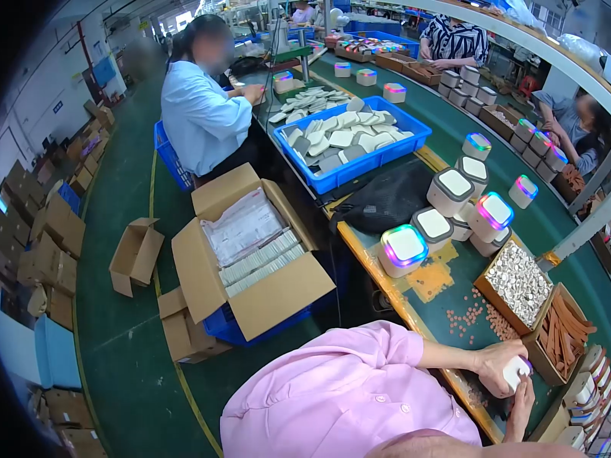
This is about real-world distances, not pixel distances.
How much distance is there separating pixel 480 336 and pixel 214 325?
33.49 inches

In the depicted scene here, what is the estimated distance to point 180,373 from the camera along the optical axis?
37.73 inches

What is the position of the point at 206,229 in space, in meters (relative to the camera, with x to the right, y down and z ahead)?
(-0.403, 0.000, 0.890)

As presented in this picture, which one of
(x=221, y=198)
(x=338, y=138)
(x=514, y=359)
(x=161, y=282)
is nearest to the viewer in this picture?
(x=514, y=359)

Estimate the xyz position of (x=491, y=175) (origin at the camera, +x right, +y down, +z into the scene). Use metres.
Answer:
(0.635, -0.192, 0.607)

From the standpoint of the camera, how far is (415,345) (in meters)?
0.321

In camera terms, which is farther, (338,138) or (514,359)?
(338,138)

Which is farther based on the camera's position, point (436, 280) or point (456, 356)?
point (436, 280)

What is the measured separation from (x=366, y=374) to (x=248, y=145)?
1096 millimetres

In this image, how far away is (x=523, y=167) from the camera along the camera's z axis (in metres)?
0.591

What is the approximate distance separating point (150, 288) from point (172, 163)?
0.805m

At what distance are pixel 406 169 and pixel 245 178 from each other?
0.616 m

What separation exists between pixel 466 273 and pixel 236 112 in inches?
33.46

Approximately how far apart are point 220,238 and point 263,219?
19.1 centimetres

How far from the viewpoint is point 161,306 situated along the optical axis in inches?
40.14

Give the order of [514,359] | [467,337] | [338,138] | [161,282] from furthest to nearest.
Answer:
[161,282], [338,138], [467,337], [514,359]

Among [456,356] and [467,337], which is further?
[467,337]

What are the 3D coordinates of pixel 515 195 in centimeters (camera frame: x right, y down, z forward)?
(65.5, -11.3, 51.1)

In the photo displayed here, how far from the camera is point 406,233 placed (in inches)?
17.96

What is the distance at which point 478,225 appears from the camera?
0.411m

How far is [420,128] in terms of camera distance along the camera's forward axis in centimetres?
64.3

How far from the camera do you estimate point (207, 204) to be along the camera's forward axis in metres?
0.853

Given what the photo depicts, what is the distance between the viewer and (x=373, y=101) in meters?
0.765
